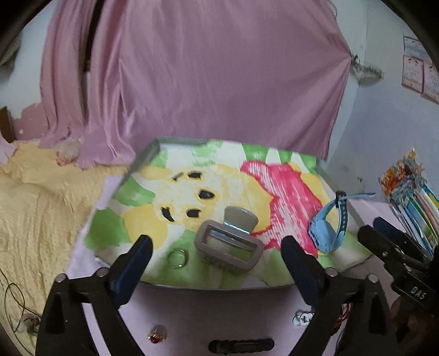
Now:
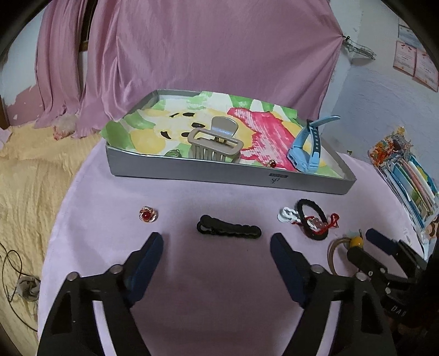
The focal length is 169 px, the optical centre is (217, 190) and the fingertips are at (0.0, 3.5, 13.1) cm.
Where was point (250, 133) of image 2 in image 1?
[267, 200]
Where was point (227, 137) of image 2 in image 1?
[242, 236]
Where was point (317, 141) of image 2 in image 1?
[344, 219]
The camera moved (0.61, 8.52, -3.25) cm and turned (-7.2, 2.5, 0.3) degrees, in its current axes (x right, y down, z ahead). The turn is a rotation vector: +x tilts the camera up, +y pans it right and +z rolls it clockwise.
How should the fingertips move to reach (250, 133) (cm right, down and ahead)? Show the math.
In image 1: (267, 200)
Lens distortion: too large to triangulate
Depth by eye ≈ 28.6 cm
Right of the camera ≈ 5.9 cm
Down from the camera ≈ -10.3 cm
From the fingertips = (right, down, depth) - fingertips = (5.9, -10.3, 28.6) - (0.0, 3.5, 13.1) = (5.9, -13.8, 15.5) cm
Would closing now pinch that exact spot? no
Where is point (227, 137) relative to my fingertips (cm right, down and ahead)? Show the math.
In image 1: (242, 236)
Lens distortion: small
Corrected for the turn = (242, 236) rotated by (7.2, -2.5, -0.3) degrees = (234, 214)
Shift in y = 214 - 137 = 77 px
Pixels from centre = 214 - 190 = 24 px
Depth = (focal length · move down - pixels from centre · move ahead) / shift = (169 · 8.52 - 24 · (-3.25)) / 77 = (1439.88 - (-78)) / 77 = 1517.88 / 77 = 19.7 cm
Right of the camera ≈ 1.2 cm
Down from the camera ≈ -6.5 cm
From the fingertips = (right, down, depth) - fingertips = (1.2, -6.5, 19.7) - (0.0, 3.5, 13.1) = (1.2, -10.0, 6.6) cm
Would closing now pinch that exact spot? no
